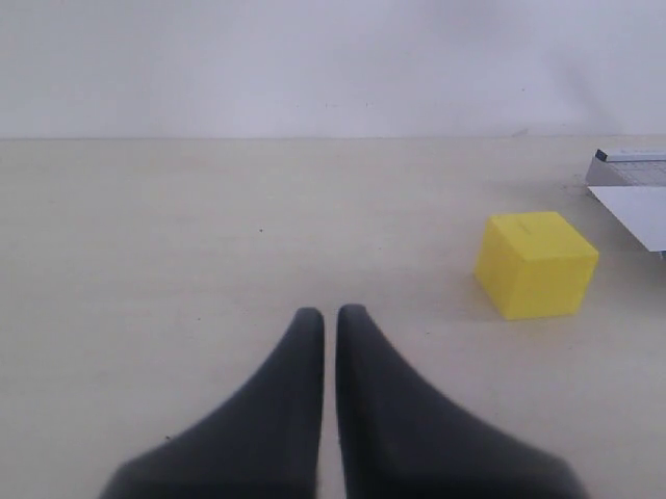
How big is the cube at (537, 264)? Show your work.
True size ≈ 9.1 cm
Edges: (475, 268), (597, 261)
Size in pixels = √((597 - 475)² + (268 - 261)²) = 122 px
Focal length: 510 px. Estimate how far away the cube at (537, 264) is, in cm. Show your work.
Distance from the camera = focal length · true size / size in pixels = 510 · 9.1 / 122 = 38.0 cm
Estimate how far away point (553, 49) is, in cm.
64.6
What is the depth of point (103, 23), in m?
0.57
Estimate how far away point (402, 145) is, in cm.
67.4
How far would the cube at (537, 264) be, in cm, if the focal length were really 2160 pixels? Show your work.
Distance from the camera = focal length · true size / size in pixels = 2160 · 9.1 / 122 = 161.1 cm
